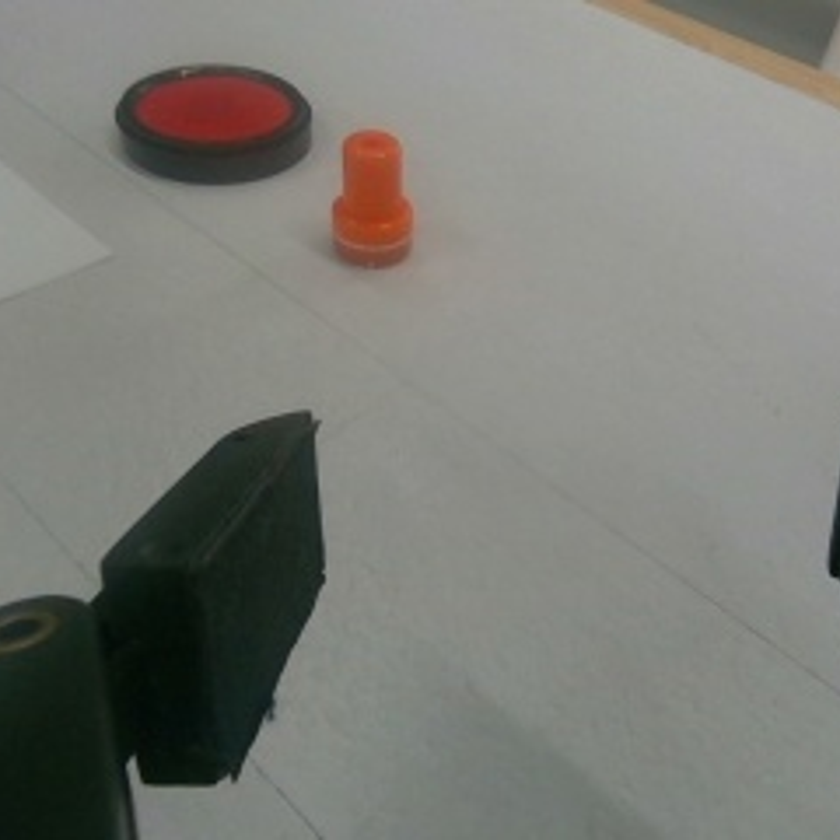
Q1. From the camera's viewpoint, should the black-rimmed red disc be moved right or left to close the sideways gap to the orange cap located at x=369, y=211?
A1. Right

Q2. With image x growing to the right, if the target is the orange cap located at x=369, y=211 and the gripper is at the black-rimmed red disc, is the error (target x minus gripper x) positive or negative?
A2. Positive

